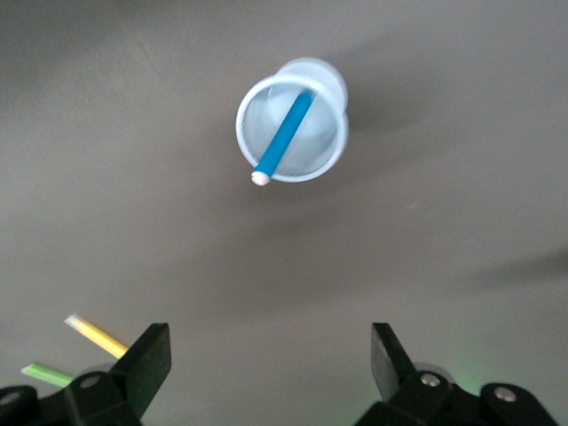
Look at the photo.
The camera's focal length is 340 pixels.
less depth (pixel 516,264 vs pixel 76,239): Pixel 516,264
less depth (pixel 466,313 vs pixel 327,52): Pixel 327,52
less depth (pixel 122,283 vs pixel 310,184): Pixel 310,184
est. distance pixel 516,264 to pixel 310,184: 0.278 m
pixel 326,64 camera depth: 0.335 m
